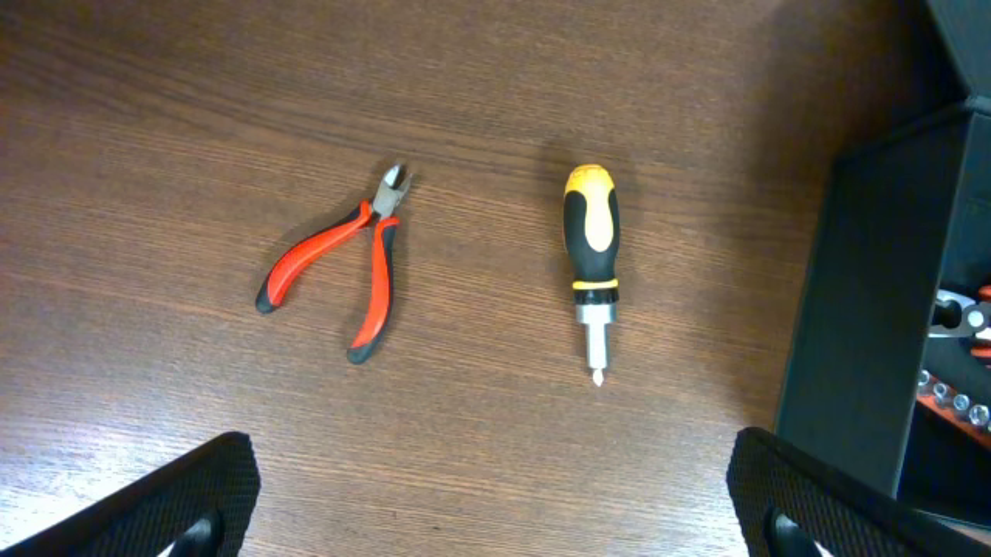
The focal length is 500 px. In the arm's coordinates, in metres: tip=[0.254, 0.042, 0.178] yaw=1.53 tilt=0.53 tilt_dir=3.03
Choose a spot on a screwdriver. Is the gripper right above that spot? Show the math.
Screwdriver: at (590, 191)
Where the gripper would land: (480, 363)
Gap right in the picture ≈ 0.055 m
Gap up in the picture ≈ 0.092 m
Picture right, in the arm's axes = (cos(yaw), sin(yaw)) = (cos(1.53), sin(1.53)) = (0.041, 0.999)
Picture up, in the arm's axes = (-sin(yaw), cos(yaw)) = (-0.999, 0.041)
Move = gap right × picture right + gap up × picture up = 0.055 × (0.041, 0.999) + 0.092 × (-0.999, 0.041) = (-0.090, 0.059) m
Goal = tip + move = (0.254, 0.042) + (-0.090, 0.059) = (0.164, 0.101) m
Distance to move = √((-0.090)² + 0.059²) = 0.108 m
Lined up (within 0.02 m)? 0.108 ≥ 0.02, so no
